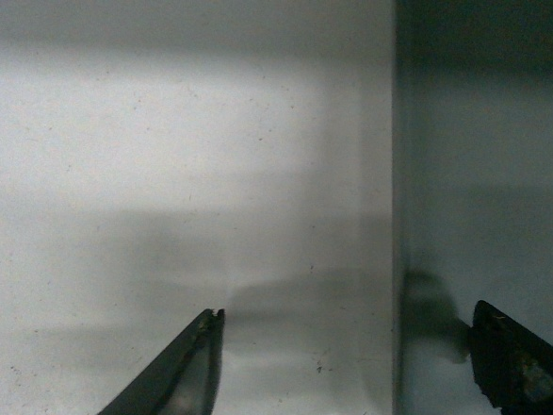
Sideways move to line up with the tray at <498, 189>, please. (Unit: inches)
Answer:
right 1.8 inches
How much farther forward along the tool axis is the tray at <498, 189> than the fingertips? (Unit: inches)
Answer:
1.0 inches
